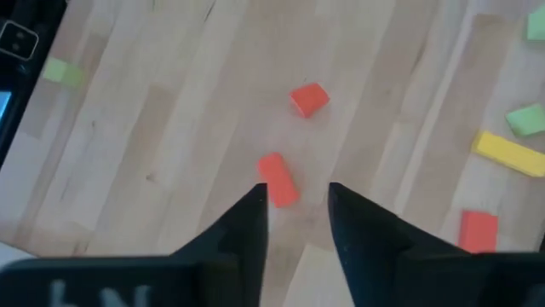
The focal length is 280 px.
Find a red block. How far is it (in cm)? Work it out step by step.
Location: (278, 181)
Edges: (267, 154), (288, 205)
Size in the image = sqrt((288 - 267)^2 + (205 - 154)^2) = 55 px
True size ≈ 6.6 cm
Depth = focal length * true size / size in the image = 280 * 6.6 / 55 = 33.6 cm
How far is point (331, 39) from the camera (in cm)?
36.7
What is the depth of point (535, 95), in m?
0.32
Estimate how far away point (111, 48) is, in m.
0.42
